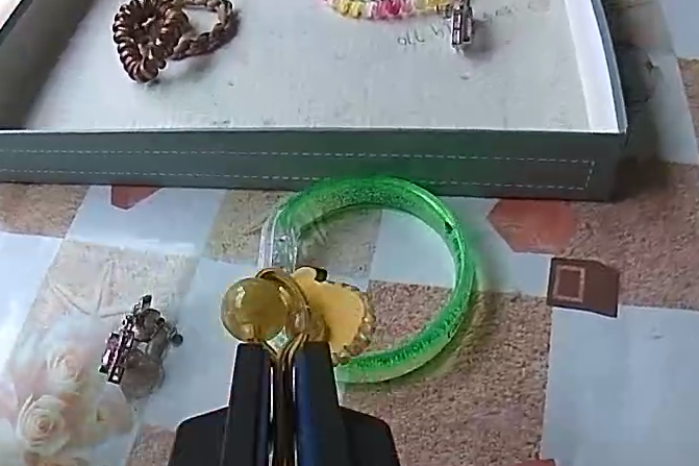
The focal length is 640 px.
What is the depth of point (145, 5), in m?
0.320
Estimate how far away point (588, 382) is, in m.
0.179
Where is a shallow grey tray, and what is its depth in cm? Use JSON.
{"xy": [313, 96], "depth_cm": 27.4}
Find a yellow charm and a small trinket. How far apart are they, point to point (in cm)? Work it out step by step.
Yellow charm: at (347, 317), depth ≈ 13.3 cm
Small trinket: at (133, 359), depth ≈ 21.7 cm
Offset in the image plane ≈ 7.2 cm
Depth offset = 21.7 − 13.3 = 8.4 cm
Straight-line distance = √(offset in the image plane² + depth offset²) = √(7.2² + 8.4²) = 11.1 cm
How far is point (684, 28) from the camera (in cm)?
26.1
